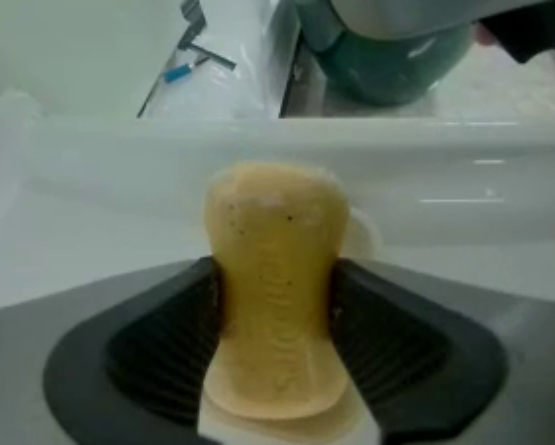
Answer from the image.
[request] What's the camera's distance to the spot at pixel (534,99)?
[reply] It's 44.7 inches away.
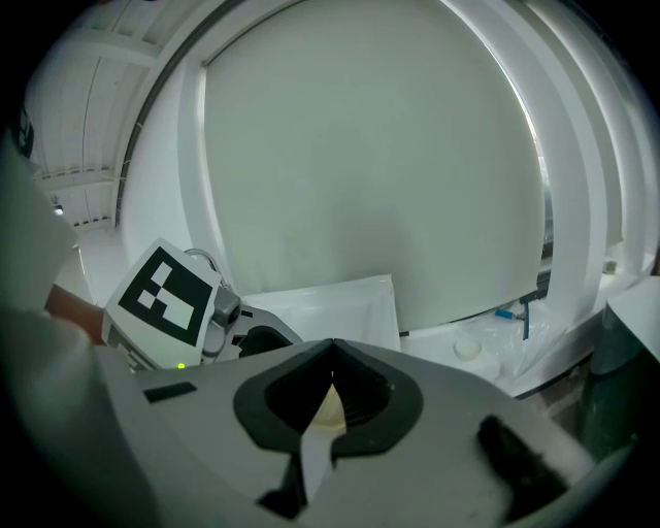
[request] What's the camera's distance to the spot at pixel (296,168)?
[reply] It's 21.1 inches away.
